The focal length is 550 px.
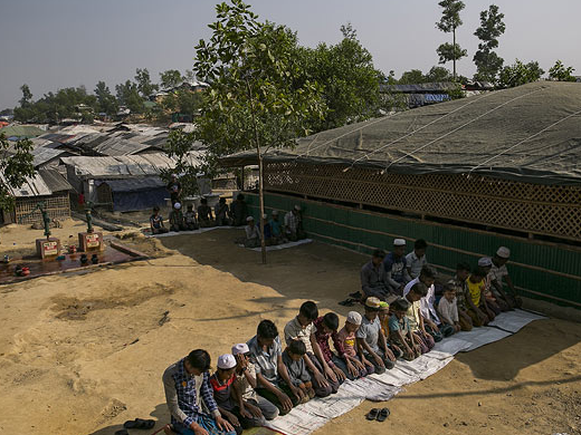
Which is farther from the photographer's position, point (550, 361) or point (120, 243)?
point (120, 243)

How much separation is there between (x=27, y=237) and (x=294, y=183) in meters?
10.3

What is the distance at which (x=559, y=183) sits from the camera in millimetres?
8908

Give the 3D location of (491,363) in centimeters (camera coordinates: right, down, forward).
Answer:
(285, 207, 774)

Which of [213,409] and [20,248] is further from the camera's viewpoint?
[20,248]

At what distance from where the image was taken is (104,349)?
9.03m

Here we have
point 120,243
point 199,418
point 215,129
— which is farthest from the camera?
point 120,243

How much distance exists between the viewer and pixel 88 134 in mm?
43384

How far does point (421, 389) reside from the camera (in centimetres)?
705

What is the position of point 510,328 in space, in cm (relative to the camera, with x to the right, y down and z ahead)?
(357, 181, 886)

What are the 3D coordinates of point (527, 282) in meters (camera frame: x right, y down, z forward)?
(4.38, 1.21, 10.09)

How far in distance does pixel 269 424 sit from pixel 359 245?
8654mm

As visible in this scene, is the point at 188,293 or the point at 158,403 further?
the point at 188,293

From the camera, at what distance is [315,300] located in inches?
427

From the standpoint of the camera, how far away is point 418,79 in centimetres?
6140

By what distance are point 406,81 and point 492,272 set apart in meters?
56.2

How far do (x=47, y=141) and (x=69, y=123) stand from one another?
33.2m

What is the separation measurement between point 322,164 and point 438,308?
6741mm

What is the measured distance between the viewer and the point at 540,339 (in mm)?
8479

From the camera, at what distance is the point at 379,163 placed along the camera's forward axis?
12.7m

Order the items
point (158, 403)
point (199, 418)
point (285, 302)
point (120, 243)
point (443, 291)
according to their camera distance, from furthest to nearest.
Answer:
point (120, 243)
point (285, 302)
point (443, 291)
point (158, 403)
point (199, 418)

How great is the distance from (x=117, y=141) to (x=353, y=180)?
2671cm

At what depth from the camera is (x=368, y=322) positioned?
7.28m
